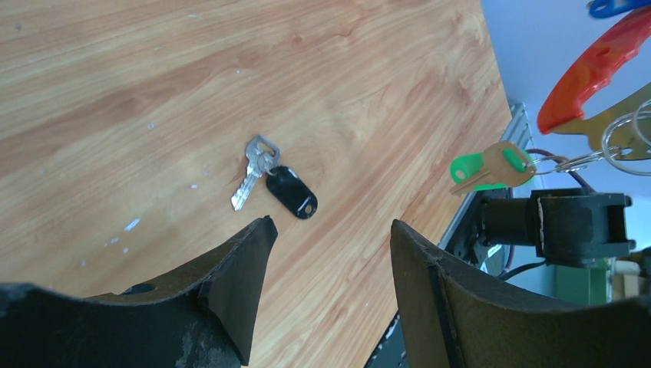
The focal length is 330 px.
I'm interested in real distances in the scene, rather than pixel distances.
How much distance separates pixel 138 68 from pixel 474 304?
19.5cm

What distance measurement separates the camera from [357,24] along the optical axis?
0.308 metres

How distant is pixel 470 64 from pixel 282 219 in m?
0.395

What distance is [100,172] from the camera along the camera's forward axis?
0.537ft

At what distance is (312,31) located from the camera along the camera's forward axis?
0.269 m

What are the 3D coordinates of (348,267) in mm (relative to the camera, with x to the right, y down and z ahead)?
(15, 68, 281)

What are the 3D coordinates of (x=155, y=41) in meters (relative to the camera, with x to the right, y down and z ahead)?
(-0.099, -0.082, 0.185)

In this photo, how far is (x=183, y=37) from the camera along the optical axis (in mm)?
196

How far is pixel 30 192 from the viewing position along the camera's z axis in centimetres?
14.5

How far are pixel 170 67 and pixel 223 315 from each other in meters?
0.160

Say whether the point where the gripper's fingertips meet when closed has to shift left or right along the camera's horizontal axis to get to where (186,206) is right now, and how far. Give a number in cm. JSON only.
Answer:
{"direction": "left", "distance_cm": 8.3}

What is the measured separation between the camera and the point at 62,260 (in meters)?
0.151

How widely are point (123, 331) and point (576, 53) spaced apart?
0.706m

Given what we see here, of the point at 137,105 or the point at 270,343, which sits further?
the point at 270,343

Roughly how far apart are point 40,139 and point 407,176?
293 millimetres

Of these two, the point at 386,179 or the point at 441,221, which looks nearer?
the point at 386,179

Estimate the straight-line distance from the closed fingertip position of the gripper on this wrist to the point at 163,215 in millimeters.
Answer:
97

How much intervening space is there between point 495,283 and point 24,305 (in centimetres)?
8.9

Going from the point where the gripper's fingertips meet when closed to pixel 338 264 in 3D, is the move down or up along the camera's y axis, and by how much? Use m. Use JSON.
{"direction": "down", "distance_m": 0.047}

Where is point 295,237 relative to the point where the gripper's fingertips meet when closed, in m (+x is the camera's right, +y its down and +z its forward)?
(-0.025, 0.020, 0.095)

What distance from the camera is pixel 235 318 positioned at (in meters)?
0.096

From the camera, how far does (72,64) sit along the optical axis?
158 millimetres

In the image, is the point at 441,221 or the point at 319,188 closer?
the point at 319,188

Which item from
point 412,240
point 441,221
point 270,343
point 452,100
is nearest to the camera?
point 412,240

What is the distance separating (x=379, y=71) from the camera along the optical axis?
0.328 meters

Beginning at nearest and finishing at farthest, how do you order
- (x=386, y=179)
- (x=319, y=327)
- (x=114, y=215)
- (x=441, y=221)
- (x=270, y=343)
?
(x=114, y=215)
(x=270, y=343)
(x=319, y=327)
(x=386, y=179)
(x=441, y=221)

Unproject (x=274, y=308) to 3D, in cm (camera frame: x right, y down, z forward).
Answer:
(-3.9, 8.4, 22.9)
